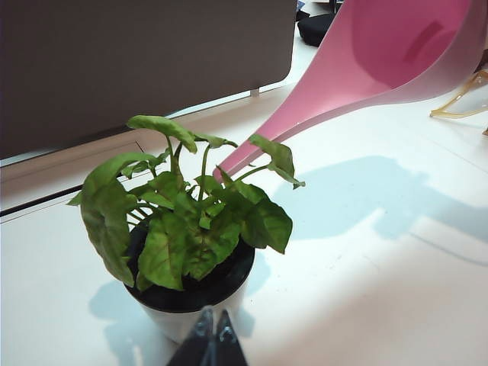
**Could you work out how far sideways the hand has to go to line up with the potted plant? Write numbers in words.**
Left by five centimetres

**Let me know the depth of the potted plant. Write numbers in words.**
Twenty-five centimetres

